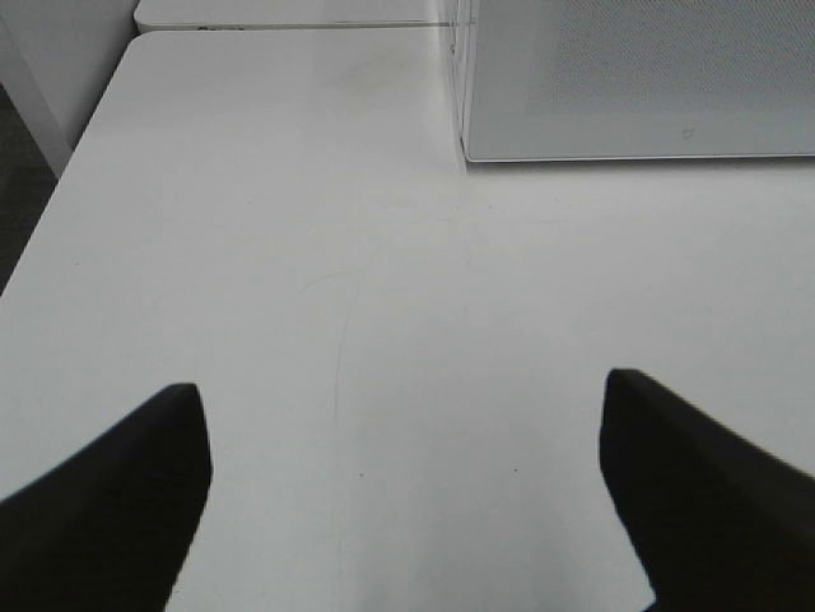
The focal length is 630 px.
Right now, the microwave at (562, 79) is 407mm from the gripper tips.
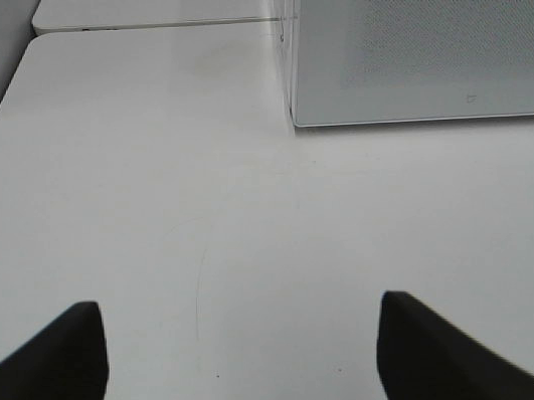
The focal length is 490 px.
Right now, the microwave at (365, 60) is 397mm from the gripper tips.
